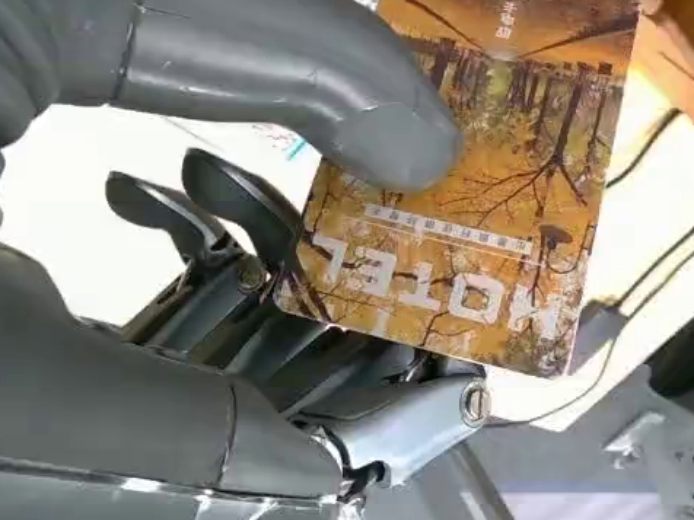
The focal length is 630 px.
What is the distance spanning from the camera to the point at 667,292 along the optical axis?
493mm

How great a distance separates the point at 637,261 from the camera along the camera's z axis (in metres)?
0.447

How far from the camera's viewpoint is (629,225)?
0.412 meters

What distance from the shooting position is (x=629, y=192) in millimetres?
389

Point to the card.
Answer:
(467, 160)

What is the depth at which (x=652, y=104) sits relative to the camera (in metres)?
0.341
